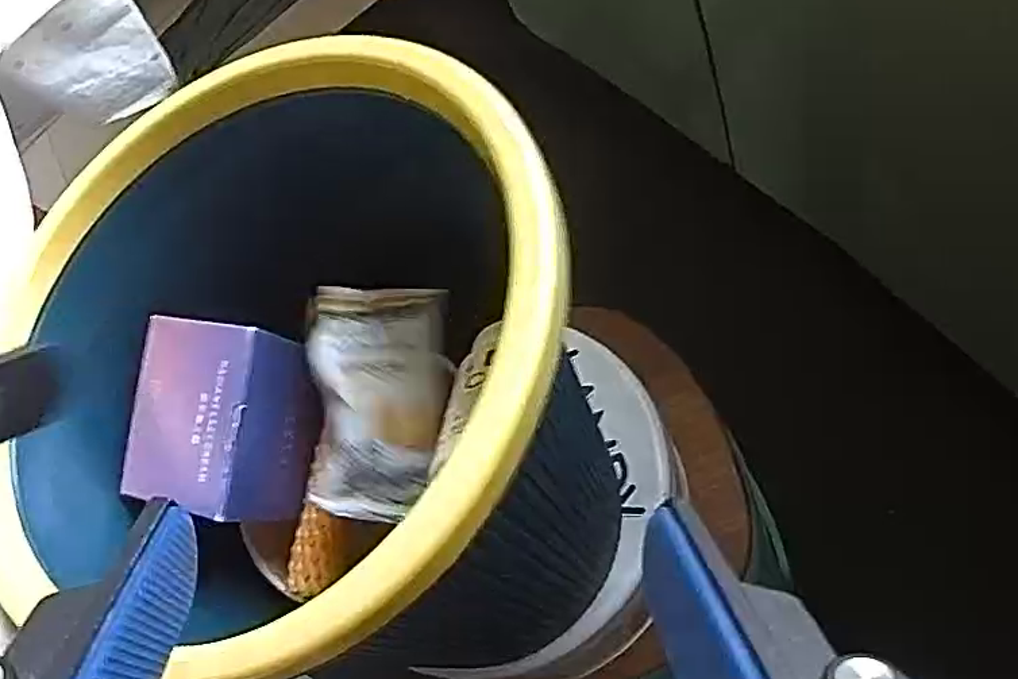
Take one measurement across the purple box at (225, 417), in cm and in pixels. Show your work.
Actual size ≈ 7.6 cm
Edges: (208, 518), (241, 326)
Size in the image = sqrt((241 - 208)^2 + (518 - 326)^2) = 195 px
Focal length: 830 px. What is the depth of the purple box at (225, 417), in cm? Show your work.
Depth = focal length * actual size / size in the image = 830 * 7.6 / 195 = 32.3 cm
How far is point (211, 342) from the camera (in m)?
0.32
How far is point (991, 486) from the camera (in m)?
0.64
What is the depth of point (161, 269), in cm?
35.0
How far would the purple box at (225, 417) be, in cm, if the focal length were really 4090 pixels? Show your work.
Depth = focal length * actual size / size in the image = 4090 * 7.6 / 195 = 159.4 cm
